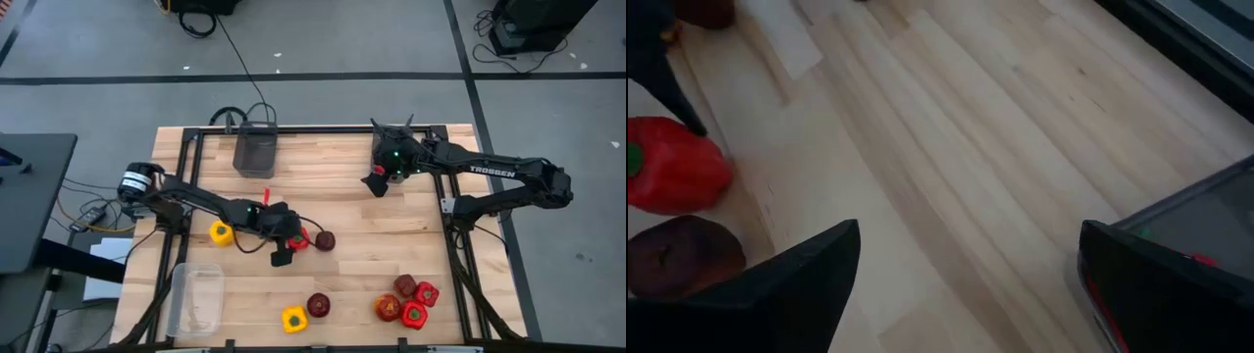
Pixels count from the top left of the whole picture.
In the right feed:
(1) How much lateral travel brings the tool tip in line with the dark grey bin seen at (1201, 240)?
[A] right by 0.178 m [B] left by 0.178 m
Solution: [A] right by 0.178 m
(2) Up or down from the gripper's aim in the wrist cam: how far to the dark grey bin seen at (1201, 240)?
[A] down by 0.068 m [B] up by 0.068 m
Solution: [A] down by 0.068 m
(3) In the direction the gripper is pointing, how far off is the dark grey bin seen at (1201, 240)?
[A] 0.208 m [B] 0.105 m [C] 0.053 m
Solution: [B] 0.105 m
